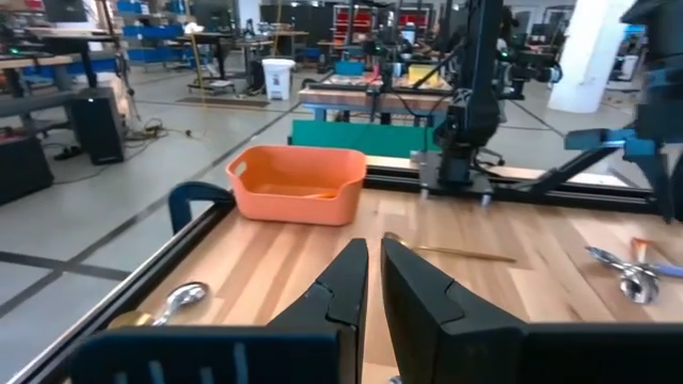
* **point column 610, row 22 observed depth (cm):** 425.8
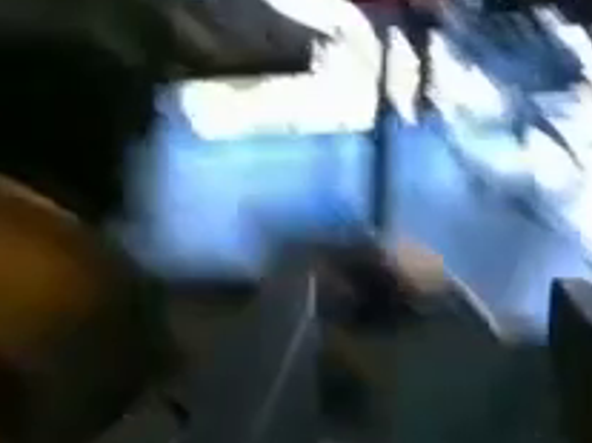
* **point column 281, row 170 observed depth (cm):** 329.4
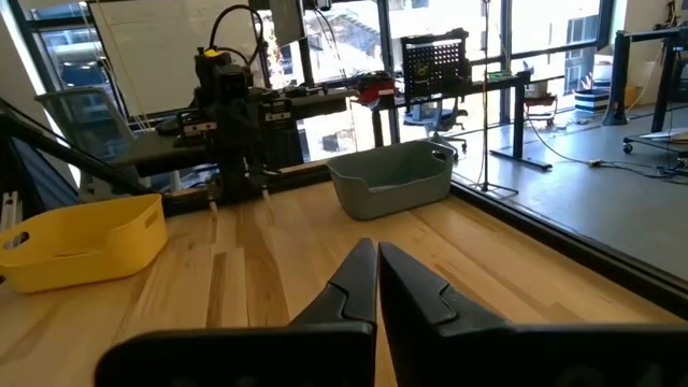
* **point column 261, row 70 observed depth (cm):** 311.2
